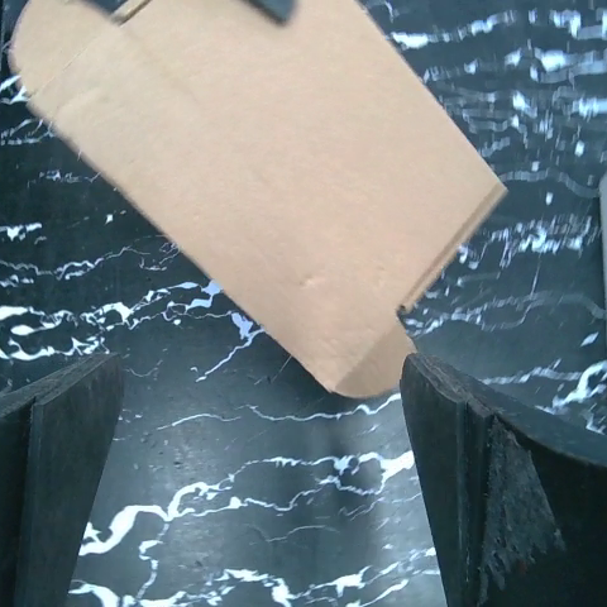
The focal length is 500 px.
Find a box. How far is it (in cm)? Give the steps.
Position in the image: (259, 165)
Edge pixels: (169, 239), (373, 24)
Size in pixels = sqrt((373 - 169)**2 + (239 - 24)**2) = 296 px
Real size ~ 14.0 cm
Depth = focal length * real size / size in pixels = 500 * 14.0 / 296 = 23.6 cm
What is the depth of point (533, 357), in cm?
31.5
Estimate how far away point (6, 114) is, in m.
0.40
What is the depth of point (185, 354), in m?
0.33
